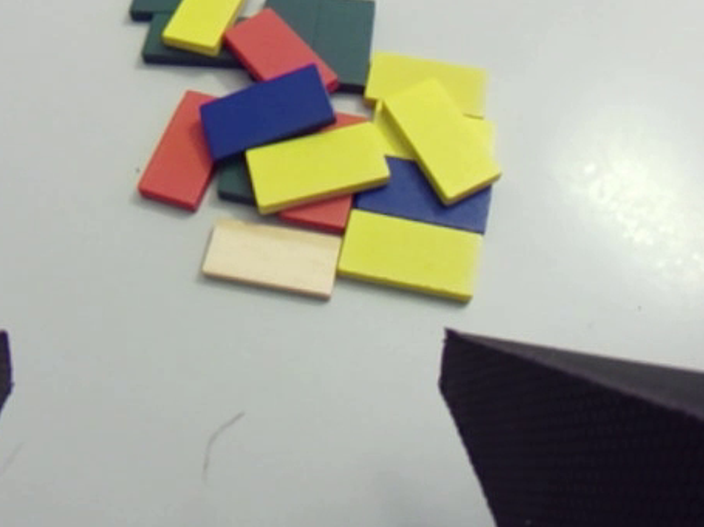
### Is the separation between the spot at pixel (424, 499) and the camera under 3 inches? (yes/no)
no

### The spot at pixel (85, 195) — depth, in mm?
I'd say 225 millimeters.

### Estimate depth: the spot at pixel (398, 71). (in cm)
Close to 24.1 centimeters.

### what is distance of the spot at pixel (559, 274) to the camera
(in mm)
Estimated at 219 millimeters.

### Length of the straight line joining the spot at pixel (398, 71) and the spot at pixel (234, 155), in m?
Around 0.067 meters.

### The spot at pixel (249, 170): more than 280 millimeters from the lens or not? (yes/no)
no

